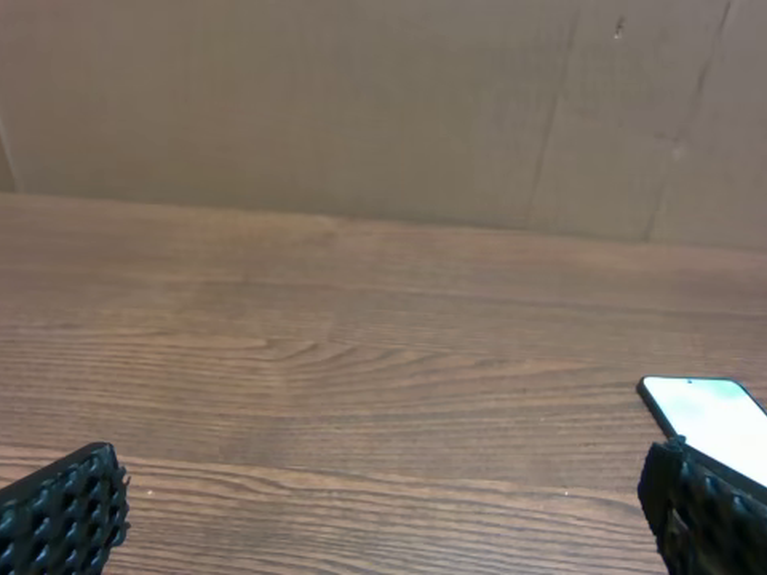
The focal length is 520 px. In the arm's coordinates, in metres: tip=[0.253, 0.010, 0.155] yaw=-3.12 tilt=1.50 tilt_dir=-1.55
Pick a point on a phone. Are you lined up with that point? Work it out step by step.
Phone: pixel (732, 424)
Spot straight below the gripper: below the image
Error right in the image ≈ 0.252 m
Error up in the image ≈ 0.187 m
Image right, in the arm's axes = (cos(yaw), sin(yaw)) = (cos(-3.12), sin(-3.12)) = (-1.000, -0.022)
Image up, in the arm's axes = (-sin(yaw), cos(yaw)) = (0.022, -1.000)
Move = error right × image right + error up × image up = 0.252 × (-1.000, -0.022) + 0.187 × (0.022, -1.000) = (-0.248, -0.193) m
Target = tip + move = (0.253, 0.010) + (-0.248, -0.193) = (0.005, -0.183) m
Length of the move = √((-0.248)² + (-0.193)²) = 0.314 m
Lined up (within 0.02 m)? 0.314 ≥ 0.02, so no
